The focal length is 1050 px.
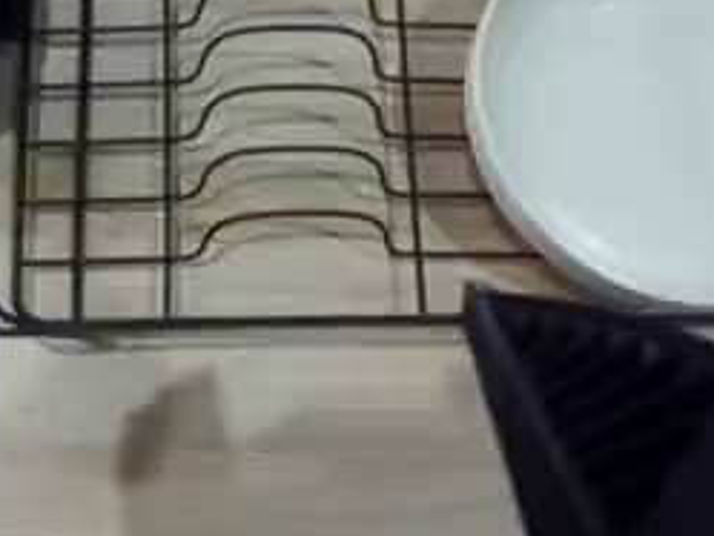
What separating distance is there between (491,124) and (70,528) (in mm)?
243

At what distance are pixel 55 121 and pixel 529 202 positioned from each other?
21.4 centimetres

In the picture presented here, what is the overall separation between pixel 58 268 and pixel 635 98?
26.0cm

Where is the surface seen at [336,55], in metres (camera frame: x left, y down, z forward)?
(0.010, -0.101, 0.495)

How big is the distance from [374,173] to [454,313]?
0.243 feet

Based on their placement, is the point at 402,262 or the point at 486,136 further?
the point at 402,262

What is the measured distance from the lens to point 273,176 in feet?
1.57

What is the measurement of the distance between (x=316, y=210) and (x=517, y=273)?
0.09 meters

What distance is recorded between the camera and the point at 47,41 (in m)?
0.48

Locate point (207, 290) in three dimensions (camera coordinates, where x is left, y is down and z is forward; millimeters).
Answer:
(67, 10, 463)

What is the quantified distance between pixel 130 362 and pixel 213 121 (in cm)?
11.7

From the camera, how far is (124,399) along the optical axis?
44.8 centimetres

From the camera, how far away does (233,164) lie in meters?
0.48

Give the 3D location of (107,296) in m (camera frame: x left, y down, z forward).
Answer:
(0.111, 0.013, 0.456)

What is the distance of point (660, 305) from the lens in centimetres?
42.9

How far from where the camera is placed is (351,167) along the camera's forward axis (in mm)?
484

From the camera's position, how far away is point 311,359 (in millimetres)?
464

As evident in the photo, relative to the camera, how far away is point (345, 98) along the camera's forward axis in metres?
0.49

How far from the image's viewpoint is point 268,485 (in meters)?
0.45

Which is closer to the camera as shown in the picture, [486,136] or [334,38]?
[486,136]
